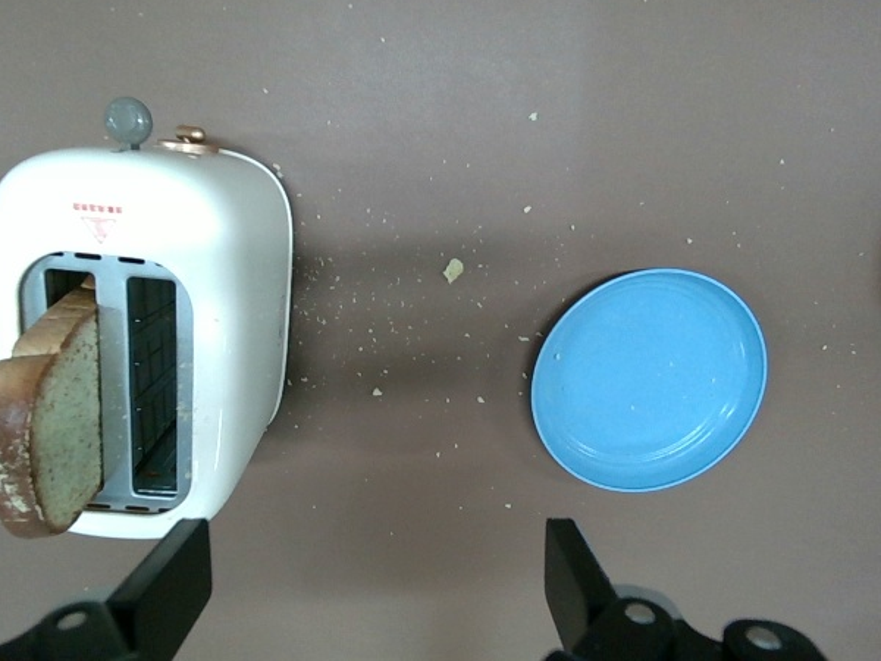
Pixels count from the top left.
Nudging the toaster so it sits nearer the image's vertical centre line means moving it which way, left or right?
right
From the camera's view, which side of the gripper is the toaster not on, right or left?
right
